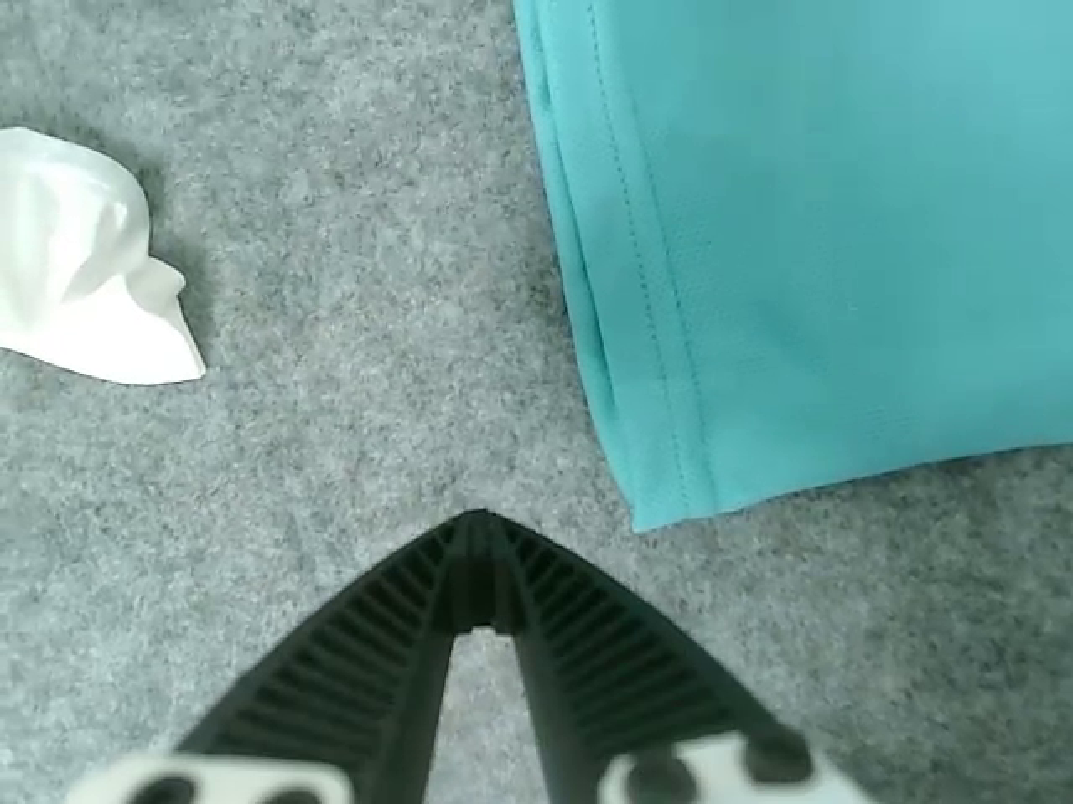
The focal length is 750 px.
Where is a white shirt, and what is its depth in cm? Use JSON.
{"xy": [86, 270], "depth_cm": 16.8}
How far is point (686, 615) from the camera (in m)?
0.187
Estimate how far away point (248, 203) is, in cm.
18.8
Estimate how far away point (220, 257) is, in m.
0.190
